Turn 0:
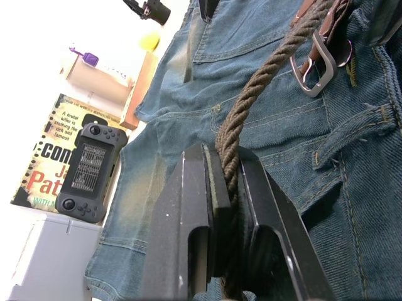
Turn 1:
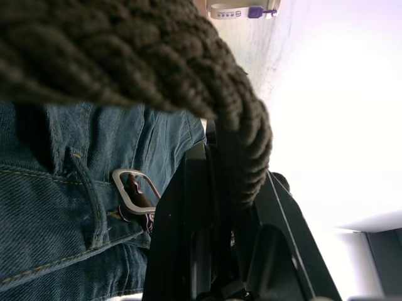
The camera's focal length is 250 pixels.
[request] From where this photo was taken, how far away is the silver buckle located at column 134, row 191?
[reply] In this image, the depth of the silver buckle located at column 134, row 191 is roughly 203 mm.
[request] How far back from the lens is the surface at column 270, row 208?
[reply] Judging by eye, the surface at column 270, row 208 is 61 mm from the camera.
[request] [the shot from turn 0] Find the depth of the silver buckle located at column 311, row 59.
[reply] The silver buckle located at column 311, row 59 appears at a camera distance of 168 mm.
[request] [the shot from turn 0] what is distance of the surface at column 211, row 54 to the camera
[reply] Looking through the camera, the surface at column 211, row 54 is about 353 mm away.
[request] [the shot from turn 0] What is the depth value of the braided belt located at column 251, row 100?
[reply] The braided belt located at column 251, row 100 appears at a camera distance of 77 mm.
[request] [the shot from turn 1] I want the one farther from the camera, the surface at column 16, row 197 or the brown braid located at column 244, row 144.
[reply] Between the surface at column 16, row 197 and the brown braid located at column 244, row 144, the object deeper in the scene is the surface at column 16, row 197.
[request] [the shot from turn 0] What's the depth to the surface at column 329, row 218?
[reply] The range from the camera to the surface at column 329, row 218 is 138 mm.
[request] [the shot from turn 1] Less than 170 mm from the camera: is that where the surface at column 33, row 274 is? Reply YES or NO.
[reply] YES
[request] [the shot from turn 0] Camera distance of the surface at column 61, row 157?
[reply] Seen from the camera, the surface at column 61, row 157 lies at a depth of 551 mm.
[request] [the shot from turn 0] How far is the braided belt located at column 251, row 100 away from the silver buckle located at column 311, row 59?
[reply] The estimated distance from the silver buckle located at column 311, row 59 to the braided belt located at column 251, row 100 is 119 mm.
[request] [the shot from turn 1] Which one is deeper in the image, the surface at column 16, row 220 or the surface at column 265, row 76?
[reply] Of the surface at column 265, row 76 and the surface at column 16, row 220, the one sitting further away is the surface at column 265, row 76.
